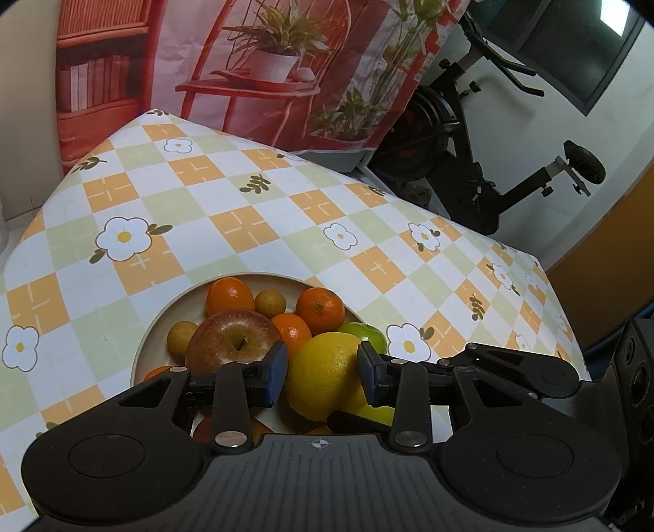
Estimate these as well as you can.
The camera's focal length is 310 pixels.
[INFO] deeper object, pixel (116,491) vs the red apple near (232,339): red apple near (232,339)
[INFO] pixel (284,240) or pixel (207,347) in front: pixel (207,347)
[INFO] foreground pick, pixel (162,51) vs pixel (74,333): pixel (74,333)
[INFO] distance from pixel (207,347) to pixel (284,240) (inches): 7
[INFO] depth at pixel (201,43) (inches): 19
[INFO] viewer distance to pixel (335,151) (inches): 45
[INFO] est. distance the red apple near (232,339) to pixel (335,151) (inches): 44
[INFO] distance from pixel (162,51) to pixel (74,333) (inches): 23
